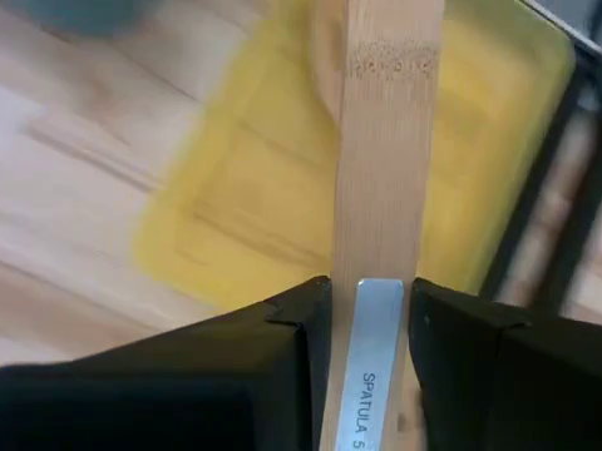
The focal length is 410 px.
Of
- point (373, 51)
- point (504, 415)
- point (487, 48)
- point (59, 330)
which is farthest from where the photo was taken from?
point (487, 48)

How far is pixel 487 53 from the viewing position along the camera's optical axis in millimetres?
315

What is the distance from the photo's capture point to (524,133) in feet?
1.030

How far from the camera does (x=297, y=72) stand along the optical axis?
295 millimetres

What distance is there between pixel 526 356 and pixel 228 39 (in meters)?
0.294

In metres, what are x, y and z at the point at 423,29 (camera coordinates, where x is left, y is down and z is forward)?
(-0.027, -0.044, 0.088)

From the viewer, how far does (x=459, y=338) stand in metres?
0.070

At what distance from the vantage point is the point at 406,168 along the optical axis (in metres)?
0.093

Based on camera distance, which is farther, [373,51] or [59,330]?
[59,330]

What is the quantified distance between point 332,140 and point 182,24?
131 millimetres

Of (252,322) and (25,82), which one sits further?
(25,82)

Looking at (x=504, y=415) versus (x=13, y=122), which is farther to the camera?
(x=13, y=122)

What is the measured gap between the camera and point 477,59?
12.34 inches

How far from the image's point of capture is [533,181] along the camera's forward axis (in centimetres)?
30.8

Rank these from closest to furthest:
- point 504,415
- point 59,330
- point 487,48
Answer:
1. point 504,415
2. point 59,330
3. point 487,48

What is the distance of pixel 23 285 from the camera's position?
26.5 cm

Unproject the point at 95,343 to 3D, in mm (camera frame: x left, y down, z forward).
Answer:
(130, 75, 267)

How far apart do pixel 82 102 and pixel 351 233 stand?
0.252 metres

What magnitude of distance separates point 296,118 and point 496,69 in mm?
169

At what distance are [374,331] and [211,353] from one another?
63 mm

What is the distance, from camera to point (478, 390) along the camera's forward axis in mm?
63

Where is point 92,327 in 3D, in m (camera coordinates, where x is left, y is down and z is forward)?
(0.132, 0.065, 0.268)

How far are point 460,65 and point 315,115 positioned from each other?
0.126m
